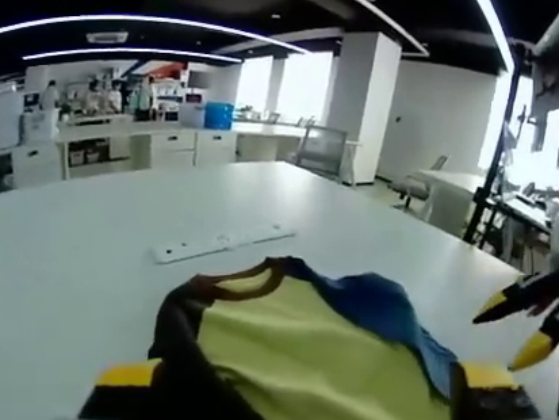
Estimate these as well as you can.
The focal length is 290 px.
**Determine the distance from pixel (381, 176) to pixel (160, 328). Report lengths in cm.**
547.7 cm

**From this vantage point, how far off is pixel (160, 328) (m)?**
0.278 m

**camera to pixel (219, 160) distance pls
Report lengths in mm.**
2544 mm

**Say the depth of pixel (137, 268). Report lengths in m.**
0.388 m

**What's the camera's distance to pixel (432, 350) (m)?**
0.290 m

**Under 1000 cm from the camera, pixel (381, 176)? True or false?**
True

